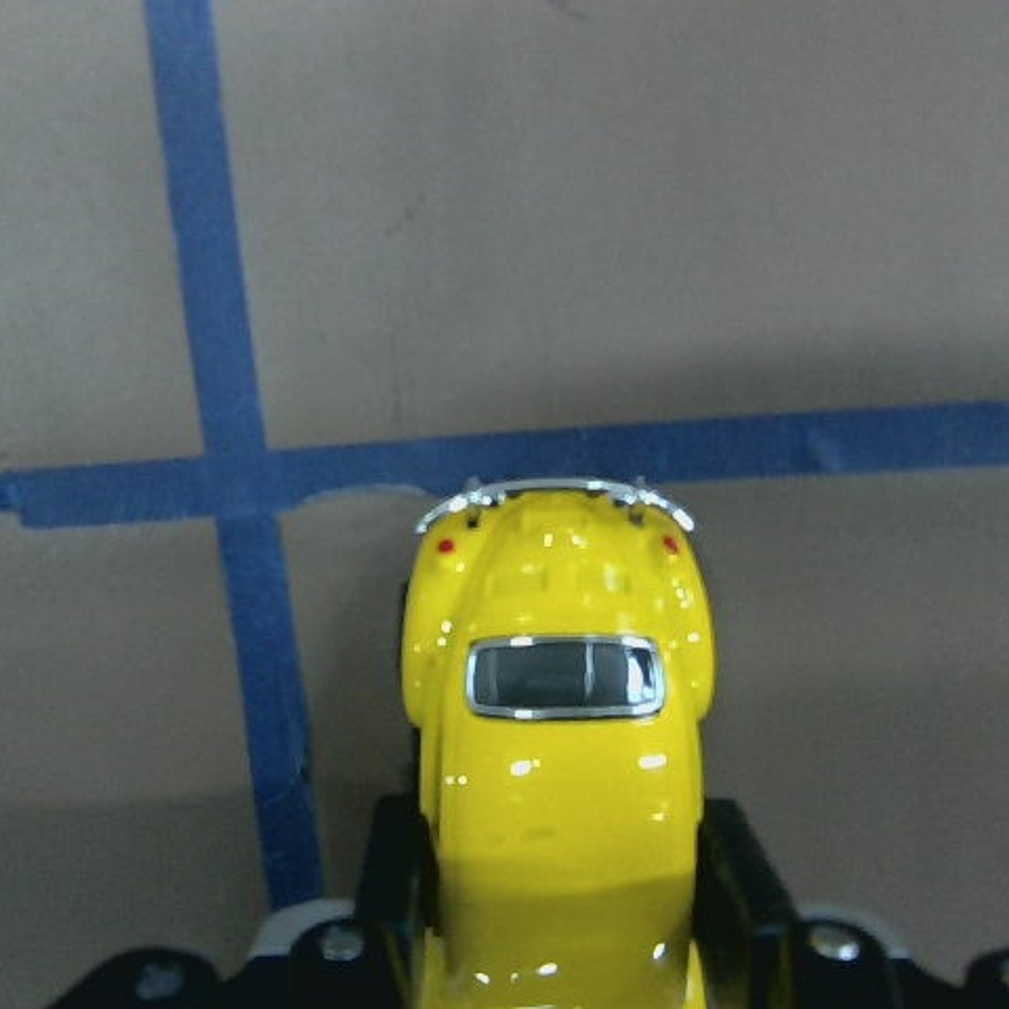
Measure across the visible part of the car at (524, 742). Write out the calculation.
Real span ≈ 3.8 cm
Edges: (419, 742), (698, 742)
Apparent span = 698 − 419 = 279 px
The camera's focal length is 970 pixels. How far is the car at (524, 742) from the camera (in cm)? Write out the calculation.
Distance = focal length × real span / apparent span = 970 × 3.8 / 279 = 13.2 cm
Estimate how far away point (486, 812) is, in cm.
12.5
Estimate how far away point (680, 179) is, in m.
0.15
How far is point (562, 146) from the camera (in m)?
0.15
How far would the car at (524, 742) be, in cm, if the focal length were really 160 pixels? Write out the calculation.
Distance = focal length × real span / apparent span = 160 × 3.8 / 279 = 2.2 cm
